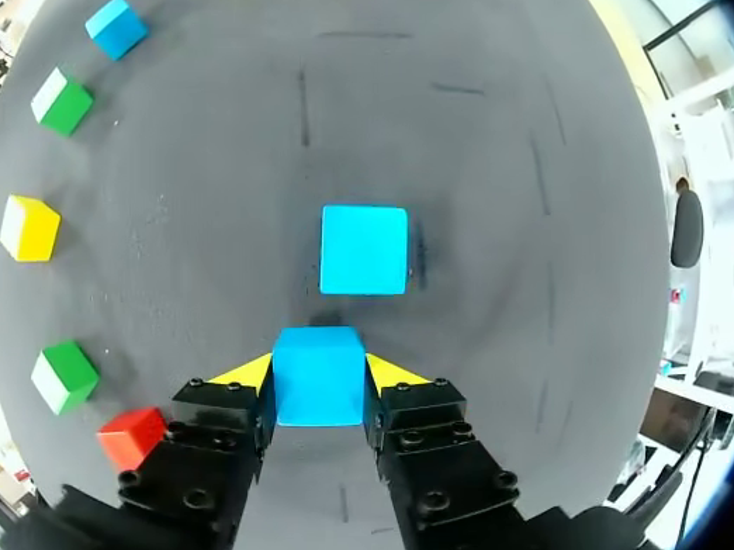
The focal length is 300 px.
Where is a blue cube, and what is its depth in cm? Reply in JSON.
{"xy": [363, 238], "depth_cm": 9.8}
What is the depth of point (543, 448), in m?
0.13
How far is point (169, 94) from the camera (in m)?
0.13
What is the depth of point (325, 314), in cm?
12.7
